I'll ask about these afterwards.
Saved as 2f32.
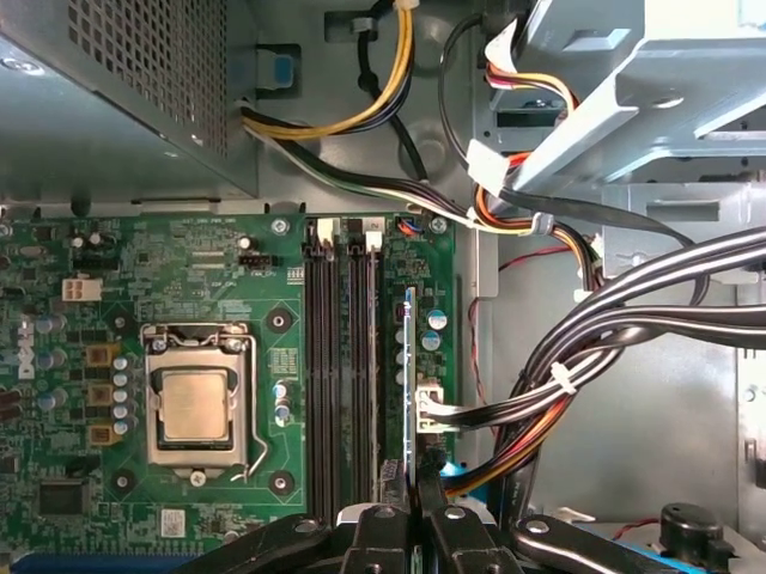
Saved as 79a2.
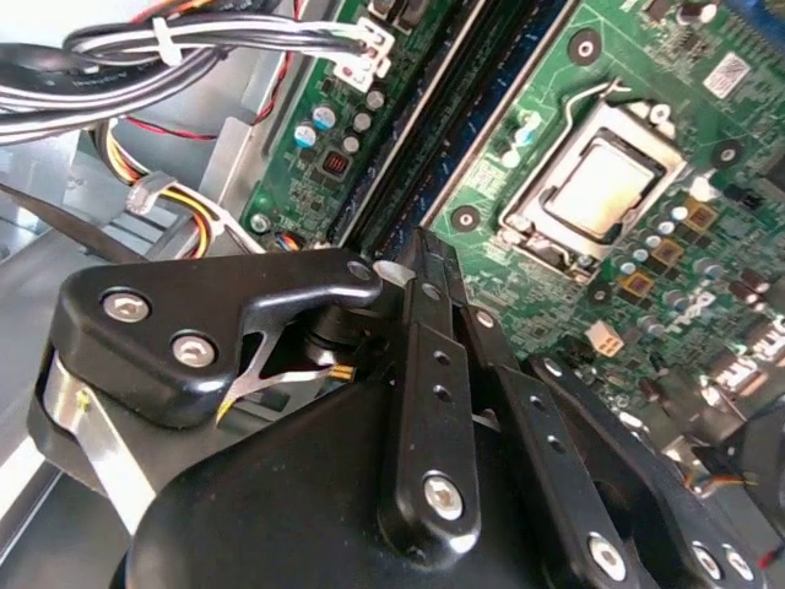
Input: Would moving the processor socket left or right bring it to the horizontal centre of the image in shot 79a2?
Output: left
